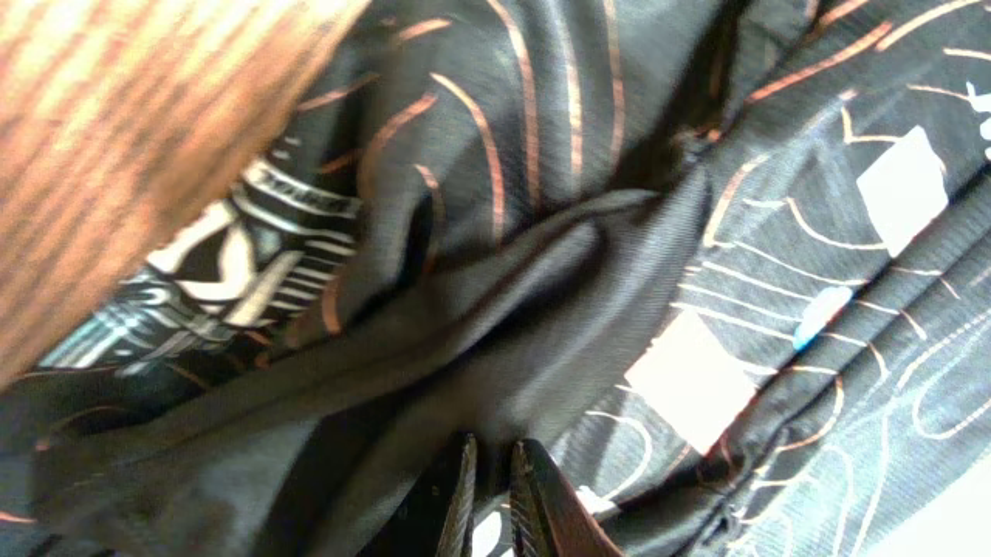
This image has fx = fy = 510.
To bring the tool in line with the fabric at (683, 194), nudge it right.
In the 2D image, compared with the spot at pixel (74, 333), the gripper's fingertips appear lower.
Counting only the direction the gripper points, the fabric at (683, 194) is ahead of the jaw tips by 8 mm.
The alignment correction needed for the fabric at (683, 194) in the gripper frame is 31 mm right and 49 mm up.
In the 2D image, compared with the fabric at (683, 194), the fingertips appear lower.
